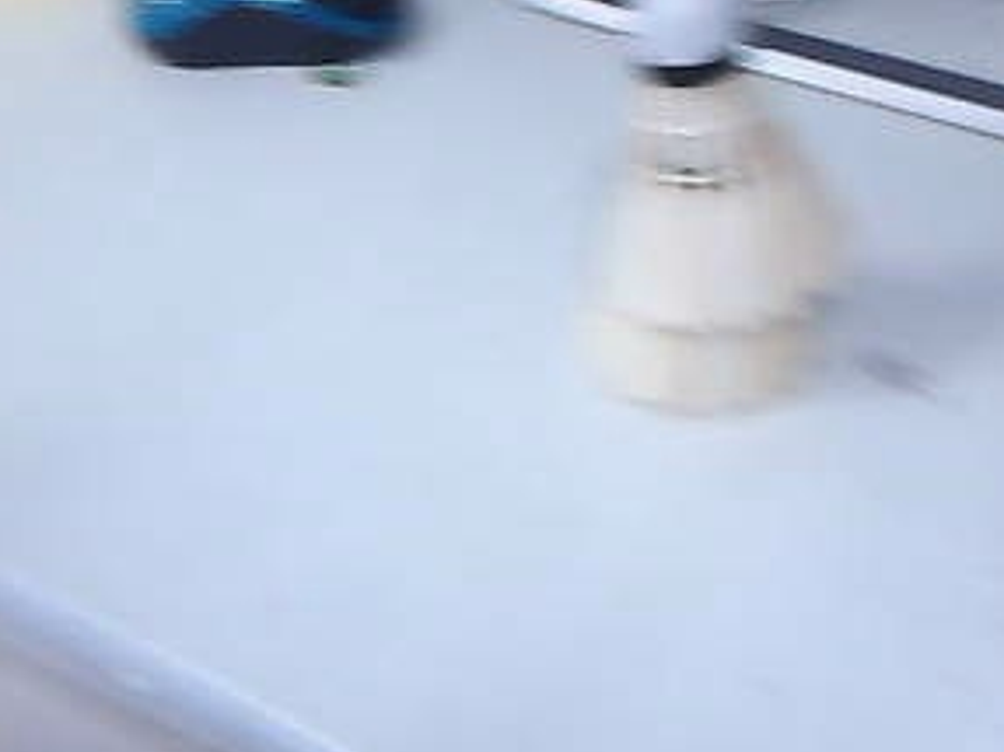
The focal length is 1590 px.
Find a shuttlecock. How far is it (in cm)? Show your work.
Location: (722, 253)
Edge pixels: (621, 178), (825, 205)
Size in the image = √((825 − 621)² + (205 − 178)²) = 206 px
Real size ≈ 5.1 cm
Distance = focal length × real size ÷ size in the image = 1590 × 5.1 ÷ 206 = 39.4 cm
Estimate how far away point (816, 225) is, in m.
0.396
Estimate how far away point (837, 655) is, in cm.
35.1
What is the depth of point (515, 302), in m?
0.453
